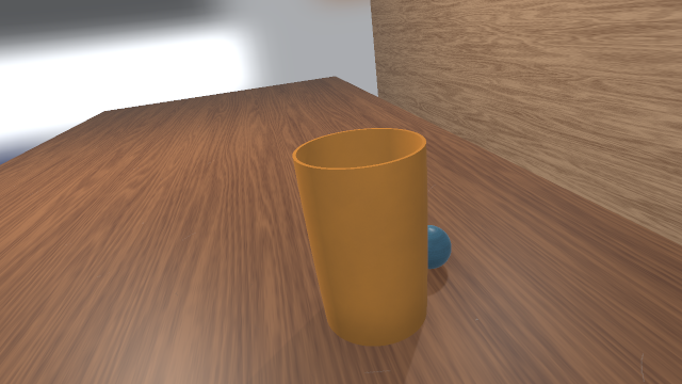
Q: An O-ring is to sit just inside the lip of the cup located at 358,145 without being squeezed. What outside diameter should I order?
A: around 93 mm
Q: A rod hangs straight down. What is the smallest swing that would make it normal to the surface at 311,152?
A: around 89 degrees
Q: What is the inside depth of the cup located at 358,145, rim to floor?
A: around 141 mm
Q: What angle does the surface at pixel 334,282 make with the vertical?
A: around 3 degrees
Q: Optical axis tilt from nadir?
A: around 67 degrees
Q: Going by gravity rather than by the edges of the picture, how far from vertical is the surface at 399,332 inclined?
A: around 3 degrees
